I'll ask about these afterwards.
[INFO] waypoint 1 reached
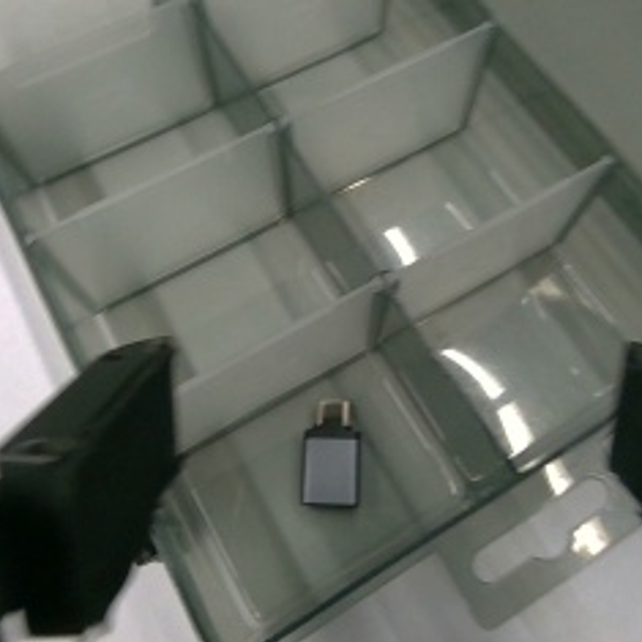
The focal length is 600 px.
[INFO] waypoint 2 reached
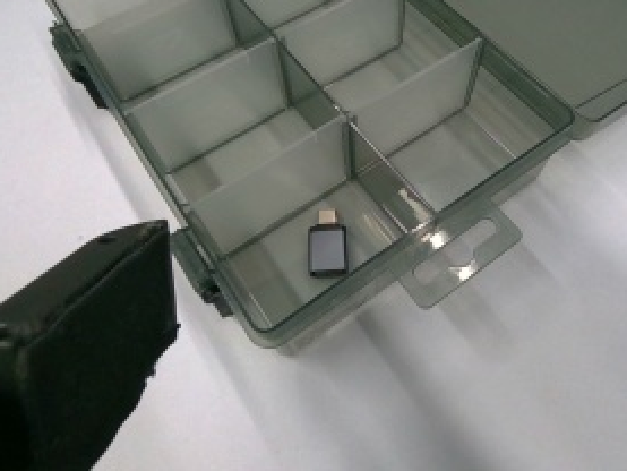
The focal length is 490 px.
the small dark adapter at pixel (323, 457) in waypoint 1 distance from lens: 5.8 inches
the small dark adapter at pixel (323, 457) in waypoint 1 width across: 0.5 inches
